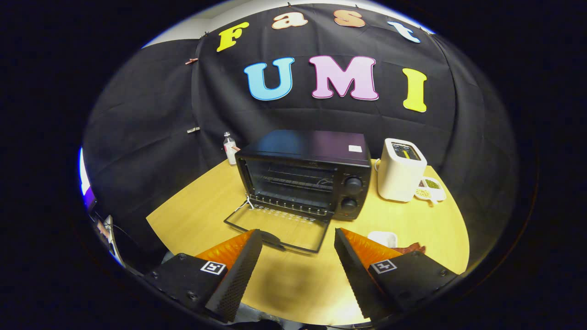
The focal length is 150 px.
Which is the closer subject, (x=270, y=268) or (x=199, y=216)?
(x=270, y=268)

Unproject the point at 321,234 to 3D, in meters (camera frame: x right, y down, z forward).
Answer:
(0.057, 0.176, 0.331)

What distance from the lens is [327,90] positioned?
672mm

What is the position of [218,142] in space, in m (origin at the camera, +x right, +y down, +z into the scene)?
(-0.599, -0.248, 0.999)

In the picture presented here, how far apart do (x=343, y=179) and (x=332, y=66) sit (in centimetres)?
70.8

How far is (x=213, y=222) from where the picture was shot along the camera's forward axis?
1.275ft

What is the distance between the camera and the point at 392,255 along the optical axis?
74 mm

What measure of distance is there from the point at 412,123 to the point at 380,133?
21.7 centimetres

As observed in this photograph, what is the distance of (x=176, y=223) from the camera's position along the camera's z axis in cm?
40.0

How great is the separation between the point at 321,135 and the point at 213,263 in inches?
17.47

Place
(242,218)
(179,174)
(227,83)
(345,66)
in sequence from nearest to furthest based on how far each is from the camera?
(242,218) → (345,66) → (227,83) → (179,174)

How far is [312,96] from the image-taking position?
0.71 meters

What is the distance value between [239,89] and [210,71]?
349mm

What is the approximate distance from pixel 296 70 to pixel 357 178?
29.34 inches

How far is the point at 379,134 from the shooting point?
2.350 ft

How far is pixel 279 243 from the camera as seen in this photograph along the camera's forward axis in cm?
29.6

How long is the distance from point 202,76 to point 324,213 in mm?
1268

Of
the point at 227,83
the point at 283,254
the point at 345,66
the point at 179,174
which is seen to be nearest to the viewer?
the point at 283,254

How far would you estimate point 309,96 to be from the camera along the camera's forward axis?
71.6 centimetres

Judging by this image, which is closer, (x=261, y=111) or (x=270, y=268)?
(x=270, y=268)

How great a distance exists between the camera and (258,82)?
0.73 m

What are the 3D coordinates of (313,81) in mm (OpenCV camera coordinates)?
(81, -545, 659)
